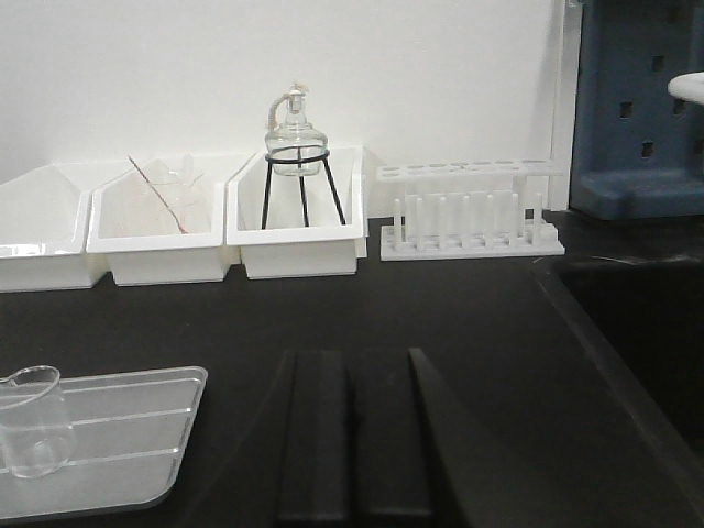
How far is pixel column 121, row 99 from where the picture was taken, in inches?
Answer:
approx. 31.1 in
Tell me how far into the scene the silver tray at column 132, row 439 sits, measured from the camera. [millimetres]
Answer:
approx. 391 mm
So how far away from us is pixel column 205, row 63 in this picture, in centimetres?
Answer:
approx. 76.6 cm
